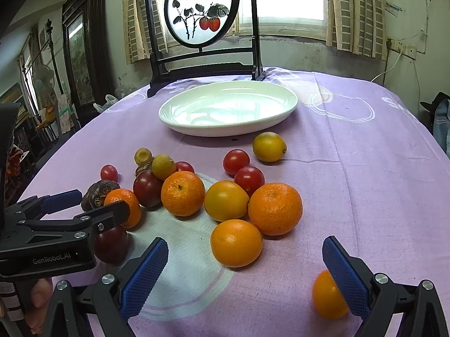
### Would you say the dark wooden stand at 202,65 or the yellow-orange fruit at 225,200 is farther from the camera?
I'd go with the dark wooden stand.

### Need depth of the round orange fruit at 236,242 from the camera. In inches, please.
5.0 in from the camera.

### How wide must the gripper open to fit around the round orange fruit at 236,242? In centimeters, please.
About 3.8 cm, judging by the image.

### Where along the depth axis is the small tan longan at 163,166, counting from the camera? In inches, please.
Approximately 6.9 in.

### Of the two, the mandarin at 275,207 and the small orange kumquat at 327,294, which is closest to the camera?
The small orange kumquat is the nearer one.

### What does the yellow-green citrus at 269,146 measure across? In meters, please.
Something like 0.038 m.

